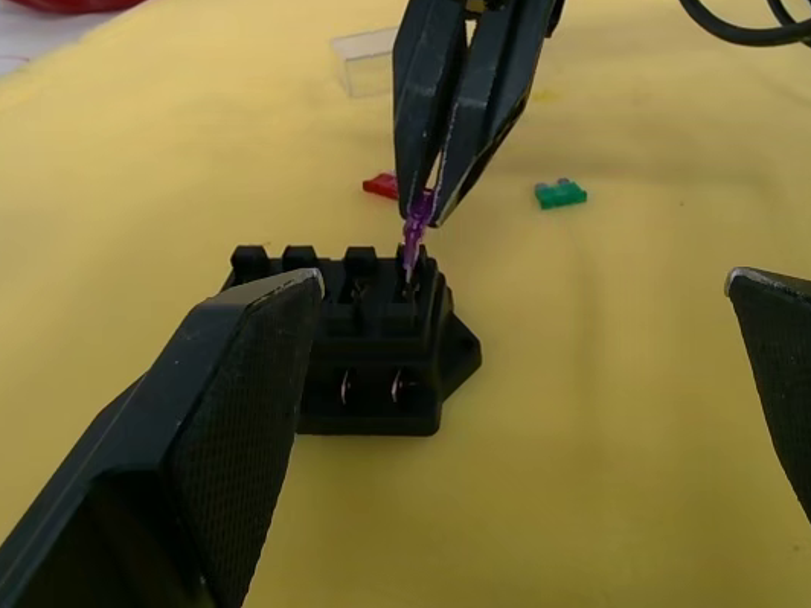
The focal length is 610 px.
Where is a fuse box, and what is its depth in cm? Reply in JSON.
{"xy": [354, 334], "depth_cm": 15.4}
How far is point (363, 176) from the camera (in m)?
0.264
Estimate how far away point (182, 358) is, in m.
0.067
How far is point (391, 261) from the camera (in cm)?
17.1
